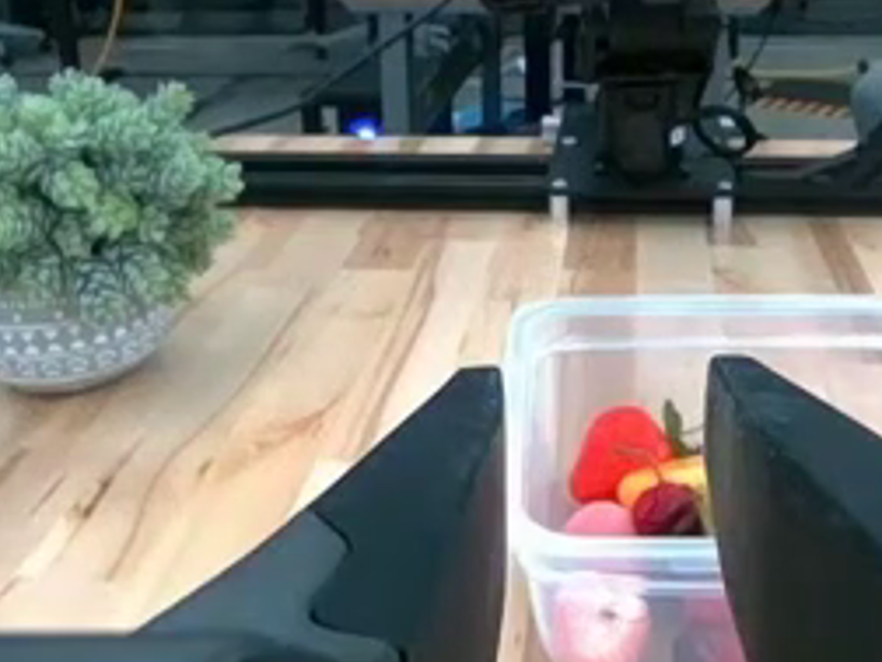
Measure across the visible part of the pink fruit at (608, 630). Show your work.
Actual span ≈ 2.8 cm
Edge pixels: (551, 630), (649, 630)
Span in pixels = 649 - 551 = 98 px
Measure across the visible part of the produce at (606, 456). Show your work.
Actual span ≈ 3.7 cm
Edge pixels: (571, 482), (653, 422)
Span in pixels = sqrt((653 - 571)^2 + (482 - 422)^2) = 102 px
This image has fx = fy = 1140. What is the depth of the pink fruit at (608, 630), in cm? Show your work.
Distance from the camera = focal length * actual span / span in pixels = 1140 * 2.8 / 98 = 32.6 cm
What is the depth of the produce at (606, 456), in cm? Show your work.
Distance from the camera = focal length * actual span / span in pixels = 1140 * 3.7 / 102 = 41.4 cm
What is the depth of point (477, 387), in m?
0.100
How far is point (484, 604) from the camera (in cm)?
8.5
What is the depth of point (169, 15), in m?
4.398
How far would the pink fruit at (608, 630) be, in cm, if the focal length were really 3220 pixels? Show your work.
Distance from the camera = focal length * actual span / span in pixels = 3220 * 2.8 / 98 = 92.0 cm
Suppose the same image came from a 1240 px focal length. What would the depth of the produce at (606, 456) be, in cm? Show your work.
Distance from the camera = focal length * actual span / span in pixels = 1240 * 3.7 / 102 = 45.0 cm
